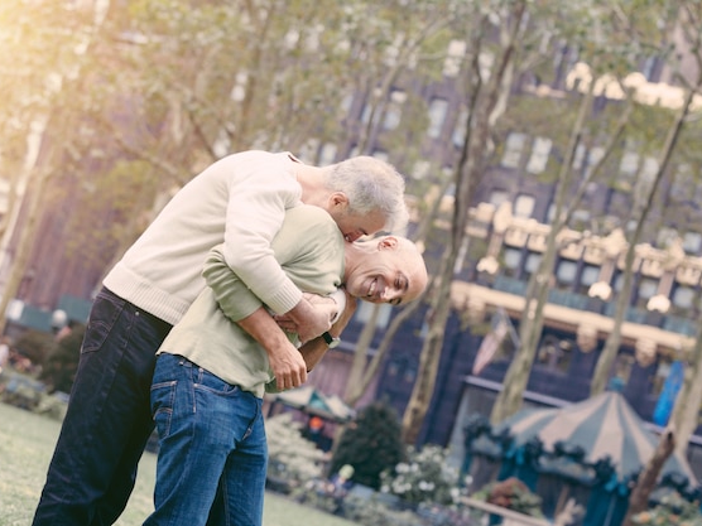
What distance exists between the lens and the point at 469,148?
2519 centimetres

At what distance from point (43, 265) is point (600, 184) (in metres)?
21.7

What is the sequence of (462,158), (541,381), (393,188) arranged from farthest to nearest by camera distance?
(541,381) → (462,158) → (393,188)

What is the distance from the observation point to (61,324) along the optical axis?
36530 mm

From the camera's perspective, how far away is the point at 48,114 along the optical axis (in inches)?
1140

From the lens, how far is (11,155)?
34283 mm

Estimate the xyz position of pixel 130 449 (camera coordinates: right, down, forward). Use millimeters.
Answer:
(-735, 623, 4479)

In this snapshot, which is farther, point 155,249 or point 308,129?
point 308,129

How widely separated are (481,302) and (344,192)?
44.8m

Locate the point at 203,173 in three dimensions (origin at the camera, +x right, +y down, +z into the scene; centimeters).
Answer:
(-46, -28, 423)

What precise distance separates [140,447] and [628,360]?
44.7 metres

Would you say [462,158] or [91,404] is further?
[462,158]

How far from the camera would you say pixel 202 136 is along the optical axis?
79.7ft

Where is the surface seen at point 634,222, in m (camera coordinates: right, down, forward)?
(9.72, -1.39, 45.96)

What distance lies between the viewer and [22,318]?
49.9m

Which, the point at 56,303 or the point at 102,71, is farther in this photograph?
the point at 56,303

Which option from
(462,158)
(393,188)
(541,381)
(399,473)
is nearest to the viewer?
(393,188)

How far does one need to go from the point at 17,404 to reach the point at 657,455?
10.5 meters

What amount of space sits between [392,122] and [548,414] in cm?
3274

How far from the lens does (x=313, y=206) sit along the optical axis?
4.16 meters

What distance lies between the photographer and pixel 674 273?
4774 cm

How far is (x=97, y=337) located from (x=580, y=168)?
43771 mm

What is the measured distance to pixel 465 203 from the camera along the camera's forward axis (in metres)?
25.2
